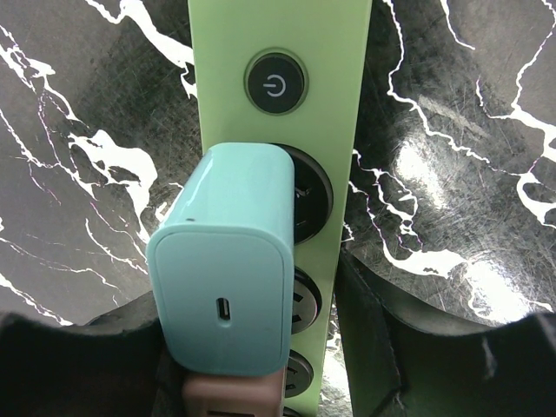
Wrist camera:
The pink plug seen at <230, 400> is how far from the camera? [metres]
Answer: around 0.064 m
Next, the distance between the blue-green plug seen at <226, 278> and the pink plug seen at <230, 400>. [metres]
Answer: around 0.023 m
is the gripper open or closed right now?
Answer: It's open, with a clear gap between the two fingers.
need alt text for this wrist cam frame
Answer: Black gripper fingers on either side of a green power strip with block-shaped plugs, on a dark marbled surface.
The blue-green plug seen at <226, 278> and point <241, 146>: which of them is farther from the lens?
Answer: point <241, 146>
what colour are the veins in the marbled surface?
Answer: mostly white
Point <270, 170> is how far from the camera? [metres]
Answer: around 0.087 m
